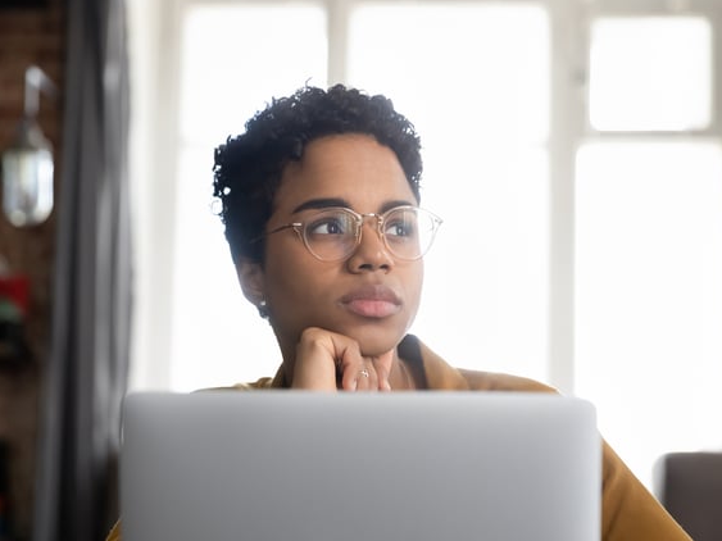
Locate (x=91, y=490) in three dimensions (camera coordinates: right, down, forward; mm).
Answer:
(-790, 645, 3625)

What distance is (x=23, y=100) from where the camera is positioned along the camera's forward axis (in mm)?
3944

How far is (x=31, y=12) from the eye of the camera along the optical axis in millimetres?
3992

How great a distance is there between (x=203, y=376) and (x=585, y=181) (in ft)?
4.49

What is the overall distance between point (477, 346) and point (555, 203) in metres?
0.52

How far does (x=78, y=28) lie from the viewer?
3771 millimetres

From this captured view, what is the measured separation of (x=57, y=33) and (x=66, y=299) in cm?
92

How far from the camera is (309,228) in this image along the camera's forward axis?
139 cm

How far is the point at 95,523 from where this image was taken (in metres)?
3.66

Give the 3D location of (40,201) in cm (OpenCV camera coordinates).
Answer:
(-88, -19, 338)

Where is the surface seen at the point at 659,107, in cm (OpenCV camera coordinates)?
(95, -52, 396)

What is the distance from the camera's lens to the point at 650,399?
12.6ft

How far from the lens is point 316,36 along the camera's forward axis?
158 inches

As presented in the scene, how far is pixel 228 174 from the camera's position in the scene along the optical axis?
152 centimetres

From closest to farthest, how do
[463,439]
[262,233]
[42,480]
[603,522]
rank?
[463,439] < [603,522] < [262,233] < [42,480]

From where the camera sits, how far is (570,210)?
392cm

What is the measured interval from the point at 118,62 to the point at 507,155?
125 cm

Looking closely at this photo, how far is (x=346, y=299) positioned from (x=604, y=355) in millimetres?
2657

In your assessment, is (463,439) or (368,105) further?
(368,105)

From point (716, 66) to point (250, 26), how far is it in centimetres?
150

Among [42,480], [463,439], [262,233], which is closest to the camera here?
[463,439]

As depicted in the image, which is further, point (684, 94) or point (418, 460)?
point (684, 94)

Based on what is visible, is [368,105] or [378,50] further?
[378,50]
